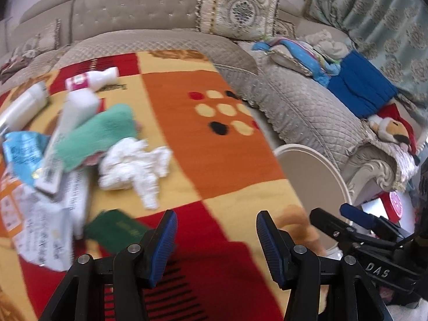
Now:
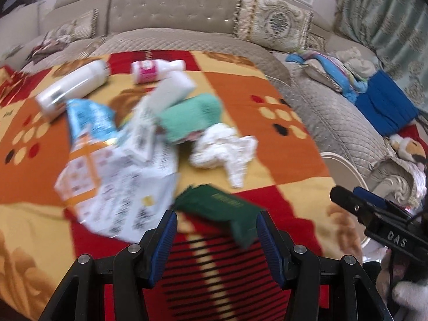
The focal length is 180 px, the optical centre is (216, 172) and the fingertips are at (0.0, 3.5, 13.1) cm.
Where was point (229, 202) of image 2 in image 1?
[131, 230]
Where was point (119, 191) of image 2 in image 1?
[36, 225]
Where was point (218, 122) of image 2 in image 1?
[126, 137]
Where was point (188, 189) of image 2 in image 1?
[98, 216]
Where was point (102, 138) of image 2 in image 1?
[29, 170]
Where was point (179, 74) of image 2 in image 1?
[80, 94]
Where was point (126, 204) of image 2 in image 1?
[44, 236]
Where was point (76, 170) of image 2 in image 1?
[6, 207]
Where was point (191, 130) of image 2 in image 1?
[87, 155]
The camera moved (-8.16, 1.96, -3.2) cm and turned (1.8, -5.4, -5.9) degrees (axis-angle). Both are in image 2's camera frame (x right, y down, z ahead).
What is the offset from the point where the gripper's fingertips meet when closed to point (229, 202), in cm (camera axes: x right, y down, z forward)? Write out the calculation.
In image 1: (131, 230)
Lens distortion: too large to triangulate
Depth by eye ≈ 17.9 cm
Right of the camera = (x - centre x) × depth / focal length = (229 - 216) × 17.9 / 180 = 1.3 cm
Down from the camera = (y - centre y) × depth / focal length = (202 - 172) × 17.9 / 180 = 3.0 cm
Offset = (right, down, depth) - fingertips = (1.3, 3.0, 17.9) - (0.0, 3.5, 13.1) = (1.3, -0.5, 4.8) cm
Would closing now pinch that exact spot? no
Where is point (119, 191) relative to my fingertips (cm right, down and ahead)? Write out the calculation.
In image 1: (36, 225)
Lens distortion: too large to triangulate
Depth by eye ≈ 15.0 cm
Right of the camera ≈ -9.1 cm
Down from the camera ≈ 1.9 cm
Offset = (right, down, depth) - fingertips = (-9.1, 1.9, 15.0) - (0.0, 3.5, 13.1) = (-9.1, -1.6, 1.9) cm
Would closing now pinch that exact spot? no
